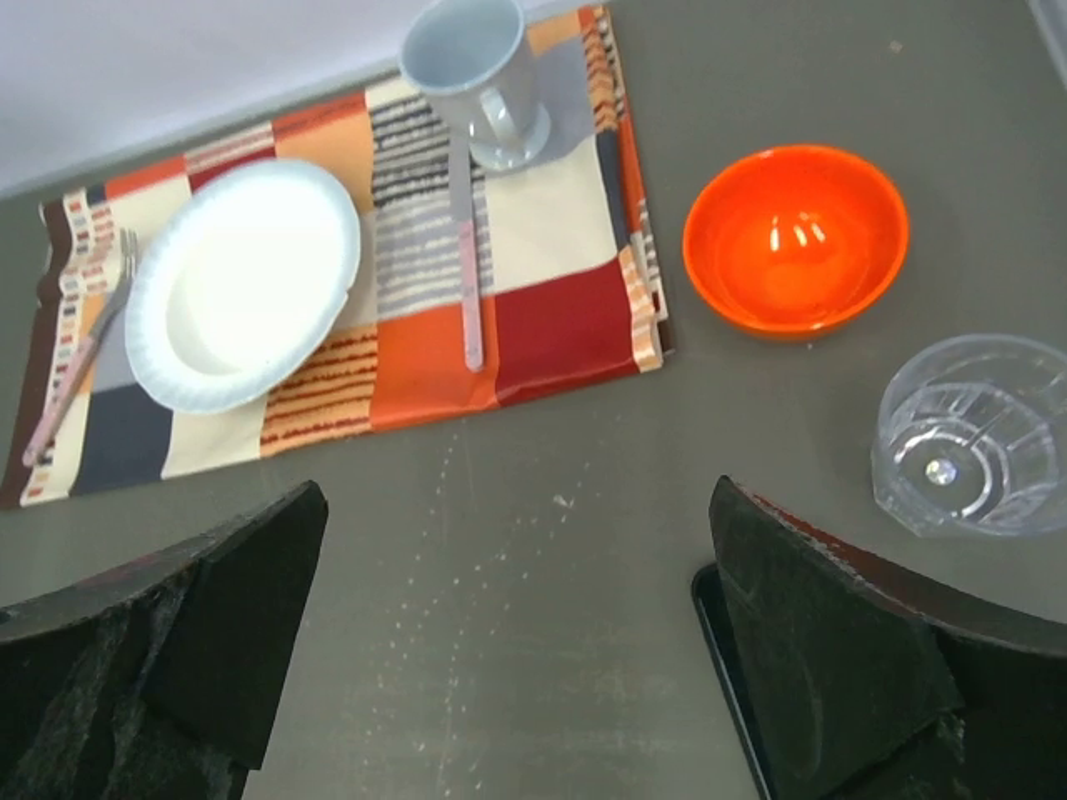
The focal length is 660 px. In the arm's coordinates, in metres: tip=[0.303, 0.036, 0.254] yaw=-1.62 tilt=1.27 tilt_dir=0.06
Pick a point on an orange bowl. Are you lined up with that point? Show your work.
Orange bowl: pixel (794, 240)
Spot straight below the gripper: (657, 595)
Offset right in the image ≈ 0.095 m
Offset up in the image ≈ 0.190 m
Image right, in the arm's axes = (cos(yaw), sin(yaw)) = (cos(-1.62), sin(-1.62)) = (-0.049, -0.999)
Image up, in the arm's axes = (-sin(yaw), cos(yaw)) = (0.999, -0.049)
Move = offset right × image right + offset up × image up = 0.095 × (-0.049, -0.999) + 0.190 × (0.999, -0.049) = (0.185, -0.104) m
Goal = tip + move = (0.303, 0.036) + (0.185, -0.104) = (0.488, -0.068) m
Length of the move = √(0.185² + (-0.104)²) = 0.212 m
Lined up (within 0.02 m)? 0.212 ≥ 0.02, so no
